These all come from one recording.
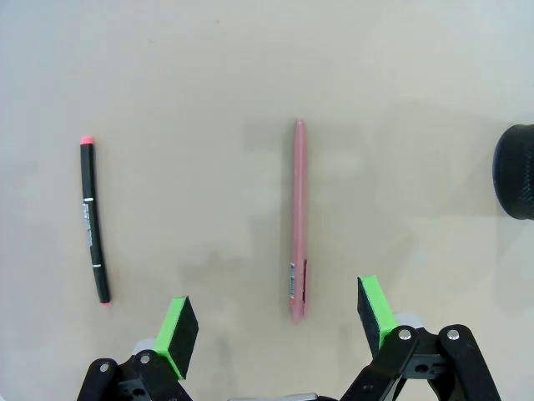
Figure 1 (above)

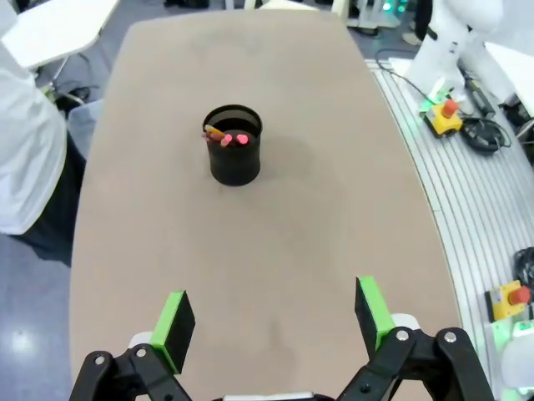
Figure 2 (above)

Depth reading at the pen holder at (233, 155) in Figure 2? about 40.3 cm
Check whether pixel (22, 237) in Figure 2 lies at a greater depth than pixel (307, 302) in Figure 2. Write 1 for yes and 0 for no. 1
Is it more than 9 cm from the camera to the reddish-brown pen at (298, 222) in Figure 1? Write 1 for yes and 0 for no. 1
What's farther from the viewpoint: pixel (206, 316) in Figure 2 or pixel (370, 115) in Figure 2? pixel (370, 115) in Figure 2
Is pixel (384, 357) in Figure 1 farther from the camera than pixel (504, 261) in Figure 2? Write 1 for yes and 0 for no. 0
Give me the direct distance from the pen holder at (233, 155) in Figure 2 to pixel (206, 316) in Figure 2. about 22.0 cm
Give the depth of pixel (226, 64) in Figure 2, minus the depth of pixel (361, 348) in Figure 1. 38.7 cm
